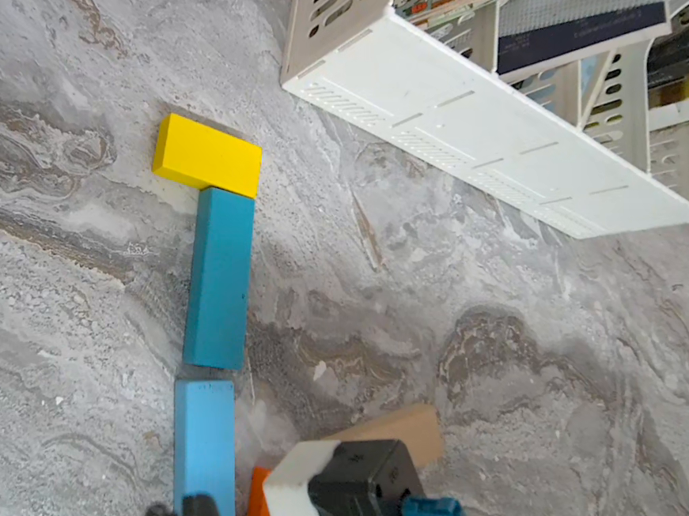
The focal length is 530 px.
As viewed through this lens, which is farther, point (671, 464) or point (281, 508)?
point (671, 464)

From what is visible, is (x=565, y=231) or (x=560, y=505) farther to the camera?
(x=565, y=231)

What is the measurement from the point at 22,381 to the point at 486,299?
0.336m

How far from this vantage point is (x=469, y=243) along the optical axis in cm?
44.5

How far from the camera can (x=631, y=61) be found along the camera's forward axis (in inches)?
17.76

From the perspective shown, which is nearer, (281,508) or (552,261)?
(281,508)

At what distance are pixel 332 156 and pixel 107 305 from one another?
0.588 ft

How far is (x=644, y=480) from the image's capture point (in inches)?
21.98

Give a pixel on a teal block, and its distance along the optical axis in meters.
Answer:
(221, 281), 0.279 meters

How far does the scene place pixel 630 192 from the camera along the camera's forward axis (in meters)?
0.446

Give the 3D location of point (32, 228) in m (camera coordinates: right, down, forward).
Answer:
(-0.148, -0.012, 0.226)

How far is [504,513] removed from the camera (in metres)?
0.432

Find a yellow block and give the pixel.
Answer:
(206, 154)

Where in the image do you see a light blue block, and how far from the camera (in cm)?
(204,440), 26.4 cm

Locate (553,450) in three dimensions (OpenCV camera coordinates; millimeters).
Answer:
(146, 134, 479)

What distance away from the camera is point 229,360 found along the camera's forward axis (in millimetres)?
277

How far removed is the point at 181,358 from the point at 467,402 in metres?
0.224

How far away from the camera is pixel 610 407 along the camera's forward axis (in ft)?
1.765

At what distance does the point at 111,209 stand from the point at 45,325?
0.064 metres

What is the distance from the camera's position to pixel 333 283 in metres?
0.351

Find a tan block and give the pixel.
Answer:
(395, 428)
